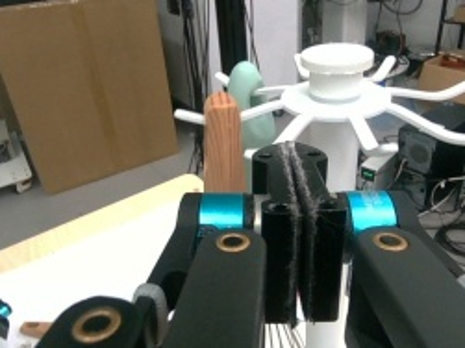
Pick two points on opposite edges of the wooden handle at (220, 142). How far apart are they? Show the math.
Actual size ≈ 1.2 cm
Opposite edges: (204, 142), (239, 142)
Size in the image = 239 − 204 = 35 px
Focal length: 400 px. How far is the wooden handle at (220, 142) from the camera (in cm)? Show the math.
Depth = focal length × actual size / size in the image = 400 × 1.2 / 35 = 13.7 cm
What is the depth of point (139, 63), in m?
2.01
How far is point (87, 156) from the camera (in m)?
2.06
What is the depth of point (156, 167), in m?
2.20
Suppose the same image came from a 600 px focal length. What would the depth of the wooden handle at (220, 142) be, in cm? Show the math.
Depth = focal length × actual size / size in the image = 600 × 1.2 / 35 = 20.6 cm
